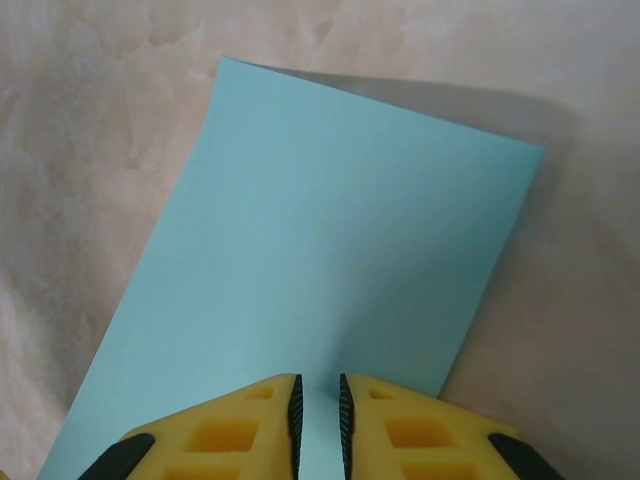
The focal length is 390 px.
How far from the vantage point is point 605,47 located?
63 mm

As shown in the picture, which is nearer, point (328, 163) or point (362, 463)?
point (362, 463)

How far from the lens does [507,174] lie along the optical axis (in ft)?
0.24

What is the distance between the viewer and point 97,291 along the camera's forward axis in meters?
0.17

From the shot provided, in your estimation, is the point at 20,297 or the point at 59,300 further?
the point at 20,297

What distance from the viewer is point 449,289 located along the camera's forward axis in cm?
7.9

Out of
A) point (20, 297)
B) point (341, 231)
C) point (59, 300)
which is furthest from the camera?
point (20, 297)

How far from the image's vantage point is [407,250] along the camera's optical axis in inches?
3.31

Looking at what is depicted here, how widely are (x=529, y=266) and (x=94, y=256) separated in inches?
6.56

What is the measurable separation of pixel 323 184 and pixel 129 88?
98mm

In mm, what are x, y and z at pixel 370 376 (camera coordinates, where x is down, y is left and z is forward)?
(29, -11, 85)

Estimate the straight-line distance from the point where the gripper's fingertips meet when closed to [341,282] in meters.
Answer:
0.03

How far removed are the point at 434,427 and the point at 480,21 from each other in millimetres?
76

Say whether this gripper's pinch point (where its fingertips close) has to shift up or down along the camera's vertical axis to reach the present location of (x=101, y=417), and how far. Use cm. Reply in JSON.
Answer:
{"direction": "down", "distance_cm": 3.8}

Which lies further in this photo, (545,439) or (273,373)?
(273,373)

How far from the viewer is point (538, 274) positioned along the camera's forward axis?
7.1 centimetres

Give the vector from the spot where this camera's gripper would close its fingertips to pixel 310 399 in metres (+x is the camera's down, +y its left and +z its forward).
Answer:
(0.005, 0.003, 0.008)

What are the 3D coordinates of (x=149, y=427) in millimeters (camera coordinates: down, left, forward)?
(31, 29, 67)

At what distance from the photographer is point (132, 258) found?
15.1 cm

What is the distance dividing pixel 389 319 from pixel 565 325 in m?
0.03

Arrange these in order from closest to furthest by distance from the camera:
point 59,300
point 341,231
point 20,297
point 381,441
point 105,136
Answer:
point 381,441 < point 341,231 < point 105,136 < point 59,300 < point 20,297

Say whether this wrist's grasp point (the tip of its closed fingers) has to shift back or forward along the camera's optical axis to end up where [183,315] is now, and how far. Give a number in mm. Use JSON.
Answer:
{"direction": "forward", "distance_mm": 37}

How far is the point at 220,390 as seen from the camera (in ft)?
0.40

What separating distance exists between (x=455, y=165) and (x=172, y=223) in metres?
0.10

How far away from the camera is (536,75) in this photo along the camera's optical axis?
2.72 inches

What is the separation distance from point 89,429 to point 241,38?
17.2 cm

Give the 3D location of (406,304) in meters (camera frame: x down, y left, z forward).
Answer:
(0.013, -0.019, 0.085)
